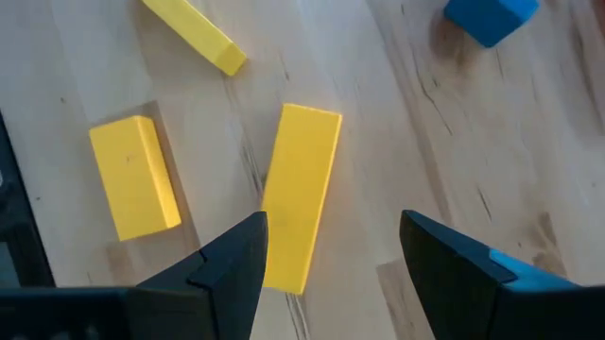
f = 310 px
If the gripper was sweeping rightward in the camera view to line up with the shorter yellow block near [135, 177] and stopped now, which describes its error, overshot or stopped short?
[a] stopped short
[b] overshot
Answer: [b] overshot
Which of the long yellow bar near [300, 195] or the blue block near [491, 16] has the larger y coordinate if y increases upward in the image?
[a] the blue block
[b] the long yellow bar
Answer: [a] the blue block
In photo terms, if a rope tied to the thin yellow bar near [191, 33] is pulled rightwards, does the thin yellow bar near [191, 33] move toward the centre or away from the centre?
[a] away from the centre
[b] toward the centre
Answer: [b] toward the centre
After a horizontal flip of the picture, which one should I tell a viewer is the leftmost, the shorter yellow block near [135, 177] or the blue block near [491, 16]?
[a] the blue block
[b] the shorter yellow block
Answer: [a] the blue block
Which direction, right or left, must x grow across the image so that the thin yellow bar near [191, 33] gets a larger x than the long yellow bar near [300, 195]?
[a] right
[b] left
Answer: [b] left
